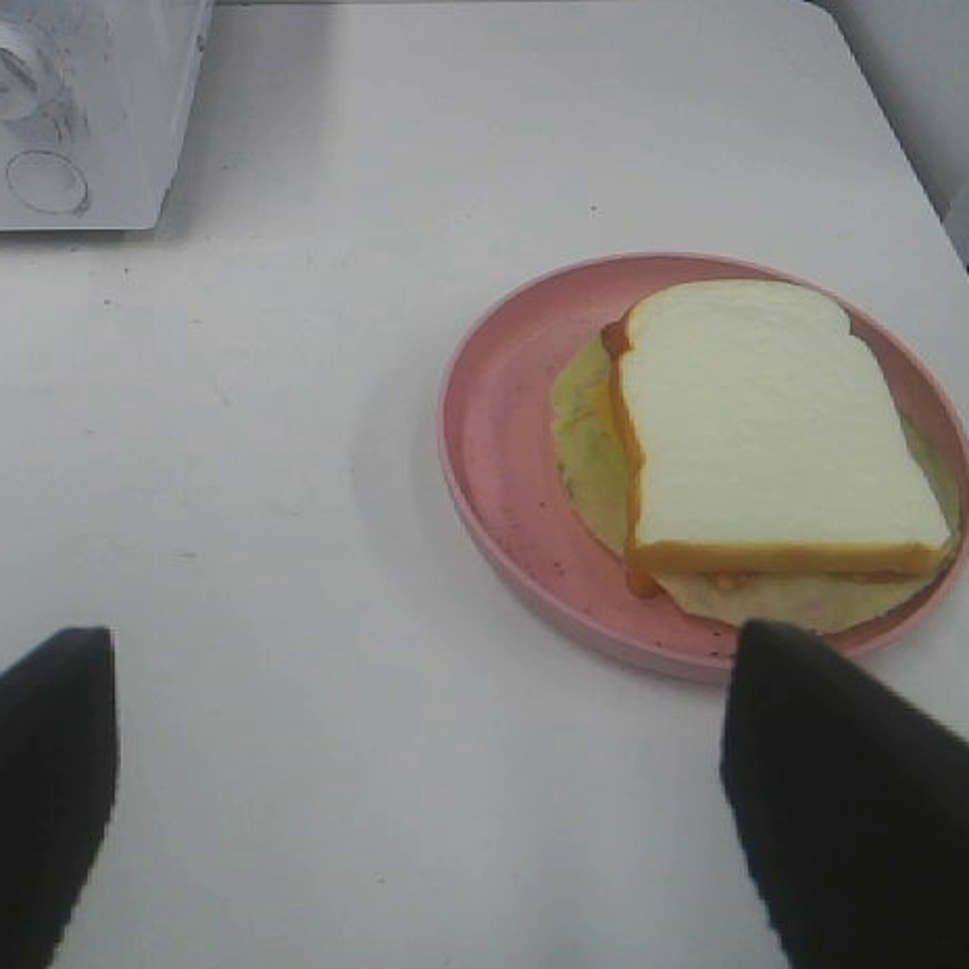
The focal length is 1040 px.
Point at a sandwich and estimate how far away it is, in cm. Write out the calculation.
Pixel: (738, 453)
Endpoints: (640, 303), (850, 627)
Apparent size = √((850 - 640)² + (627 - 303)²) = 386 px
True size ≈ 14.4 cm
Depth = focal length · true size / apparent size = 1040 · 14.4 / 386 = 38.8 cm
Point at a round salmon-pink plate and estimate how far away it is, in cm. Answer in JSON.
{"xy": [497, 449], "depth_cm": 42.5}
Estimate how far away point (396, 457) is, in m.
0.430
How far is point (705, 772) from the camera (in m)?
0.341
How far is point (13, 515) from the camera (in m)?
0.415
